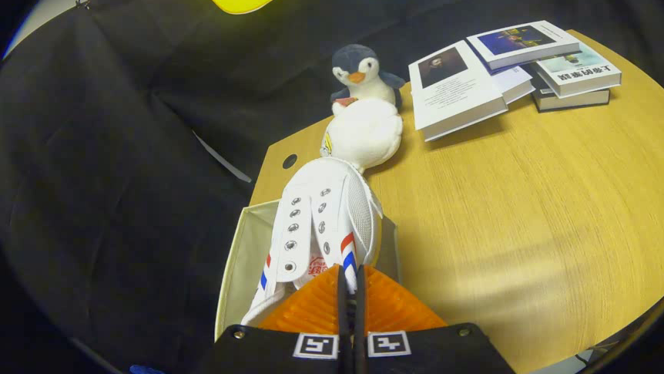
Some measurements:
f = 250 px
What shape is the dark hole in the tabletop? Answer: round
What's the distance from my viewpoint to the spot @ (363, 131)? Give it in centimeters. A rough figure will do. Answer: 46 cm
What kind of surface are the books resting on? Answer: a light wooden table
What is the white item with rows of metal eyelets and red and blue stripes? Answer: a shoe
